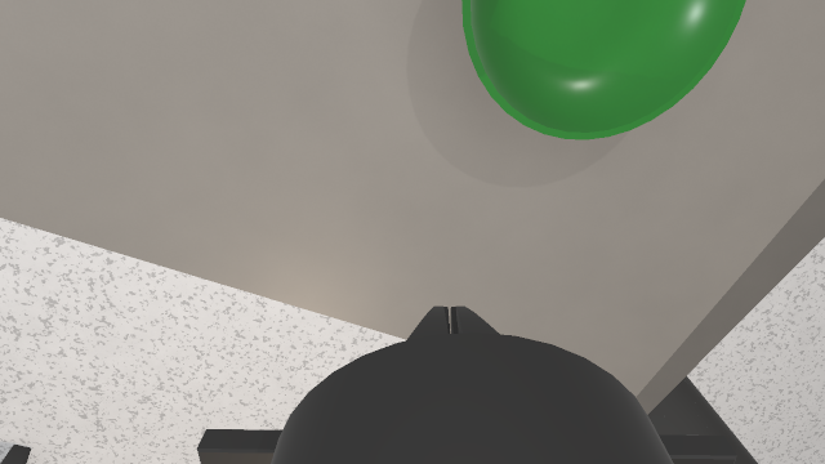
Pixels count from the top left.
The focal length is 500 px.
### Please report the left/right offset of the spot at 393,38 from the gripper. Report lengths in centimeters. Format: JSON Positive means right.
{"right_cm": -2.0}

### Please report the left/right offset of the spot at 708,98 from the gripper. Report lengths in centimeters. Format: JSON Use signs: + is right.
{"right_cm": 12.1}

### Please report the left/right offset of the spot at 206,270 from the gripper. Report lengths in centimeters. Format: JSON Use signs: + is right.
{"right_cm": -11.1}

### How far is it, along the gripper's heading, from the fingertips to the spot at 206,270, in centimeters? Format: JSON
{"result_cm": 7.6}

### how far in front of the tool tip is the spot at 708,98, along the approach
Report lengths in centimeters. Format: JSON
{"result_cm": 10.1}

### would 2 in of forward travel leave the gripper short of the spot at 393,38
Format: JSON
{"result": true}

